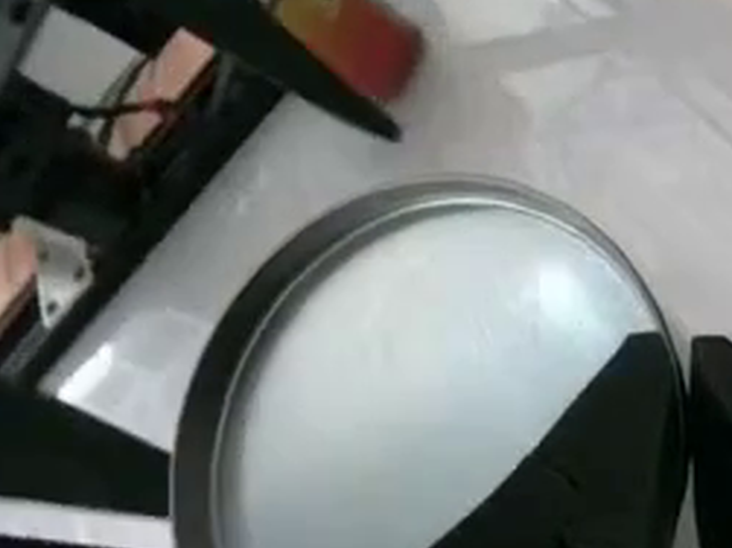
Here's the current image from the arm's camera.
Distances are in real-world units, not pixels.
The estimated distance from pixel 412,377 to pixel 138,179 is 55.9 centimetres.
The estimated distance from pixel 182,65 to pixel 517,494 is 67.5 centimetres.
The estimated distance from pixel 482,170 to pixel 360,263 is 33.8 centimetres.
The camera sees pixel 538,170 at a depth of 43.4 centimetres.
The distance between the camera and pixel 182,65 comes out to 70.9 centimetres.
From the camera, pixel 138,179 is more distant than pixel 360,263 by 52.7 centimetres.
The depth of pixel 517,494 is 6.8 centimetres.
